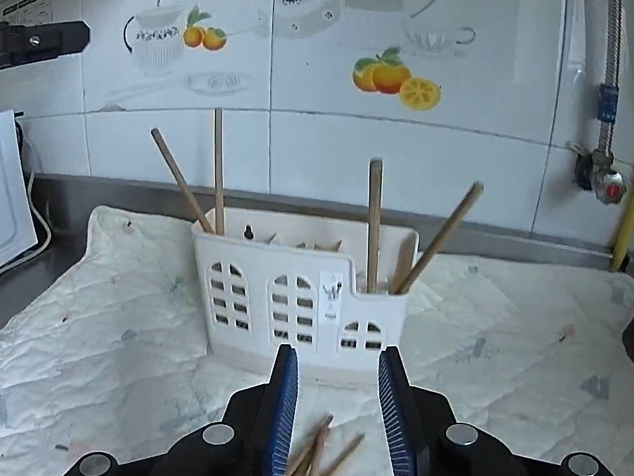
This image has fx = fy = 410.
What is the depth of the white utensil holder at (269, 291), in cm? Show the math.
Actual size ≈ 18.7 cm
Opposite edges: (201, 286), (406, 306)
Size in pixels = √((406 − 201)² + (306 − 286)²) = 206 px
Depth = focal length × actual size ÷ size in pixels = 410 × 18.7 ÷ 206 = 37.2 cm
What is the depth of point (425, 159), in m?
0.456
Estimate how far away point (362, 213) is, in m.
0.487
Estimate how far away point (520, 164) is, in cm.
42.7
